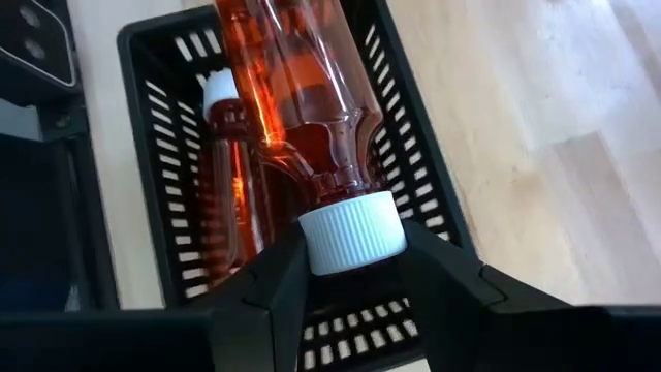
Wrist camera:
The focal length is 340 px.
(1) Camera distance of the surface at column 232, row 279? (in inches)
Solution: 2.7 in
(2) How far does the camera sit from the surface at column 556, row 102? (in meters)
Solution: 0.201 m
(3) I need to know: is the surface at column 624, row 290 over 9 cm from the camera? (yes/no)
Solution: Yes
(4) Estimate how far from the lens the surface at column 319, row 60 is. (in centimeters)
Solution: 10.2 cm
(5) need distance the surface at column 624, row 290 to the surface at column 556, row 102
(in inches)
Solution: 4.4 in
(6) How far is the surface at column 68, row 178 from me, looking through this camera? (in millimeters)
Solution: 184 mm
